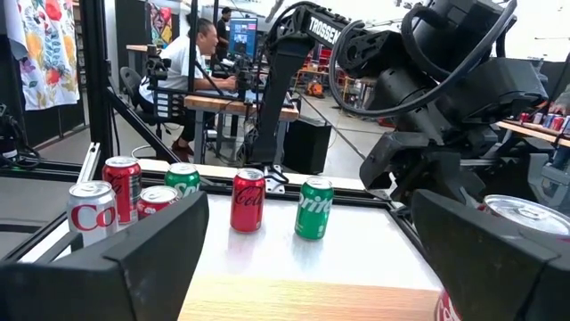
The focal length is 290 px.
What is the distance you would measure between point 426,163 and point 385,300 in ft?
0.466

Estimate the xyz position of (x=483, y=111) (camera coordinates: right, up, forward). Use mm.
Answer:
(164, 40, 237)

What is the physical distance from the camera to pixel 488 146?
0.833ft

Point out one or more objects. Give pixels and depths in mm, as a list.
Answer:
- person [179,54]: 2331 mm

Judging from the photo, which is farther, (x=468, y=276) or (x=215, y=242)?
(x=215, y=242)

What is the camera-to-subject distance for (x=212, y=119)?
7.806 ft

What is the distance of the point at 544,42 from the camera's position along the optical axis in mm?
3929

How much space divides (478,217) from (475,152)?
0.205 meters

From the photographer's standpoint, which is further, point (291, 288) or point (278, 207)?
point (278, 207)

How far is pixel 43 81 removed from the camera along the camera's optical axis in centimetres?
294.7

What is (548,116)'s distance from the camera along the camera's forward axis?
299.2 cm

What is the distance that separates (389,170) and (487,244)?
6.53 inches

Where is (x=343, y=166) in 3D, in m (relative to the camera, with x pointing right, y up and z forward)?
(0.740, -0.089, 3.619)

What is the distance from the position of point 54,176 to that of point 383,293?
2.639ft

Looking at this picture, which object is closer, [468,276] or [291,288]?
[468,276]

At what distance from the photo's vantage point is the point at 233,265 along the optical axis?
50.2 cm

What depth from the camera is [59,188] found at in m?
2.367

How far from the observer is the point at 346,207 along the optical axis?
77.1 cm
